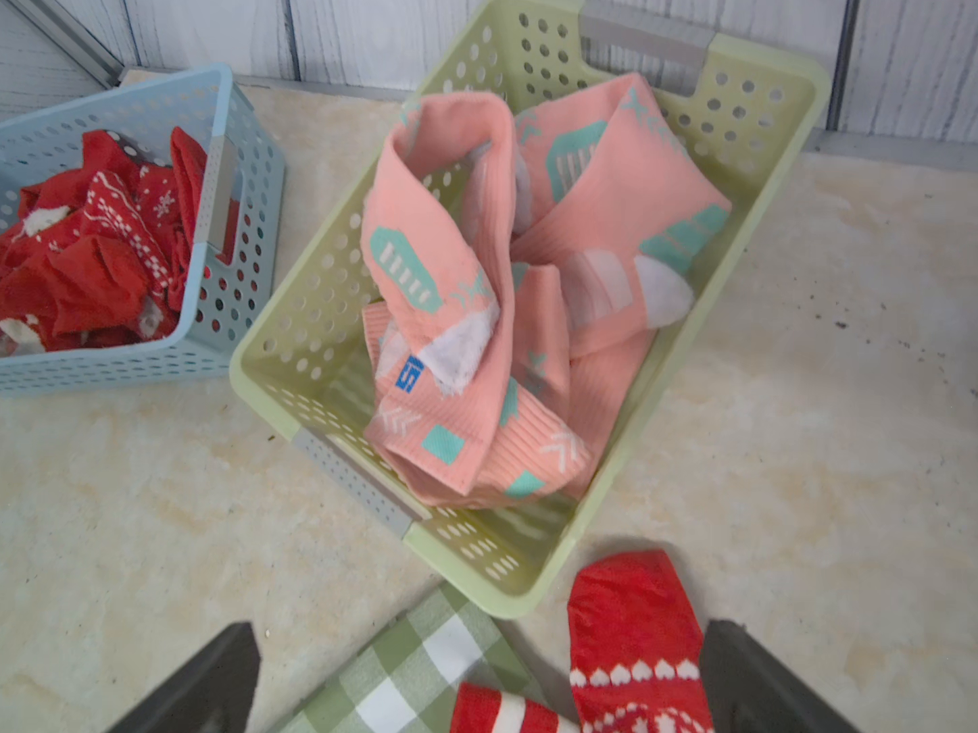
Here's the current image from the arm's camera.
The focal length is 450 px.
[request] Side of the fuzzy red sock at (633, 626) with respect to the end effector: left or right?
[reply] right
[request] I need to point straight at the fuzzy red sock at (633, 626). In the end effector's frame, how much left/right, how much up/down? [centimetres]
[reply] 7.7cm to the right and 12.8cm down
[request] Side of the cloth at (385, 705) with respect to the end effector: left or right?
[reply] left
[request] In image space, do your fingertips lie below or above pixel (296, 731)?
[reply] above
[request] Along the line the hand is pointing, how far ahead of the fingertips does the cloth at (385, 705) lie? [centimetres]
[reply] 8.4cm
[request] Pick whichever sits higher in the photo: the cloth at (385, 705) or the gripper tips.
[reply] the gripper tips
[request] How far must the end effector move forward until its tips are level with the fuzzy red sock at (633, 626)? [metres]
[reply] 0.095m
